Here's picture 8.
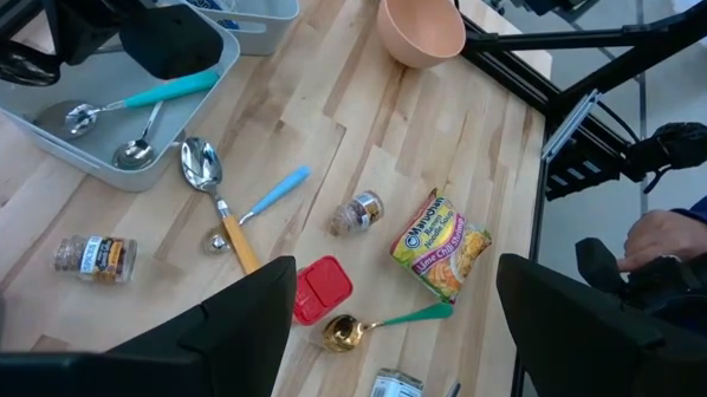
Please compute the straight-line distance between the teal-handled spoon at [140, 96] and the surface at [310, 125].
It comes to 20.2 cm.
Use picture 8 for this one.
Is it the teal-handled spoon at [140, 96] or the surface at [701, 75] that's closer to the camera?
The teal-handled spoon at [140, 96].
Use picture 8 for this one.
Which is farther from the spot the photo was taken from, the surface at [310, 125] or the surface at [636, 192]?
That's the surface at [636, 192].
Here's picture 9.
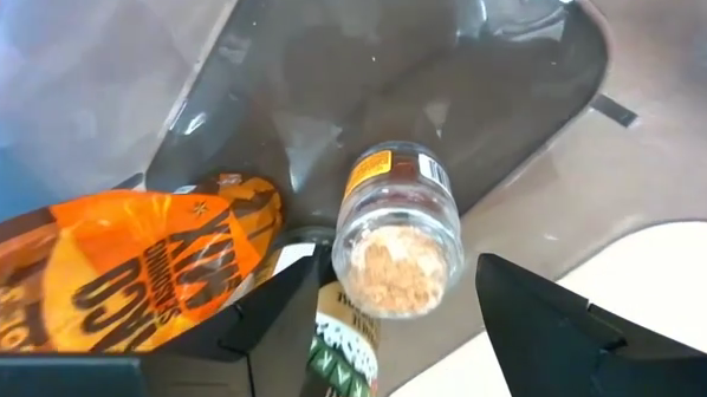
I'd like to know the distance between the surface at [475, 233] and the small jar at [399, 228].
roughly 8.6 cm
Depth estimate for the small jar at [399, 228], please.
The camera is 9.8 cm from the small jar at [399, 228].
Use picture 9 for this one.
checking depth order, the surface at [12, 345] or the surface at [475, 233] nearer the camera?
The surface at [12, 345] is the nearer one.
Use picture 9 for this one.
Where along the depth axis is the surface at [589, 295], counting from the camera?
I'd say 18.1 cm.
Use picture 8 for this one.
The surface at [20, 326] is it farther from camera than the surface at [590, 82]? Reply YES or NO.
NO
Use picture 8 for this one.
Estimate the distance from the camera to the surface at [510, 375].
The camera is 53.1 cm from the surface at [510, 375].
